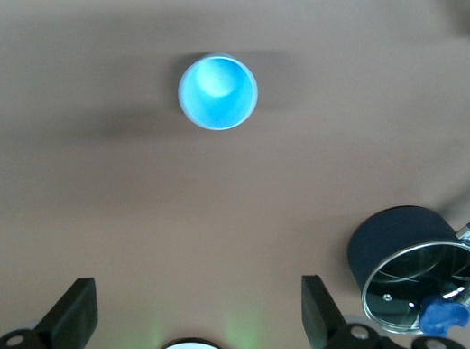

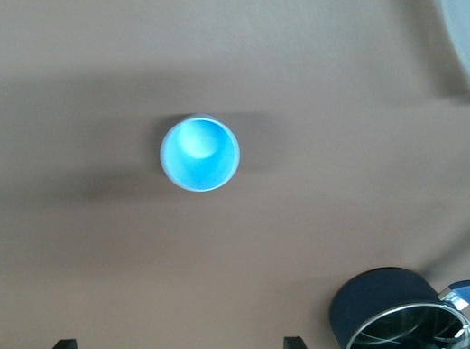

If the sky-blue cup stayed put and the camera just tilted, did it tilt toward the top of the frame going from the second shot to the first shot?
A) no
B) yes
A)
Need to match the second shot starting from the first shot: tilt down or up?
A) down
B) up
B)
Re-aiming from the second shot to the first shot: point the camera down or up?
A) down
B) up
A)
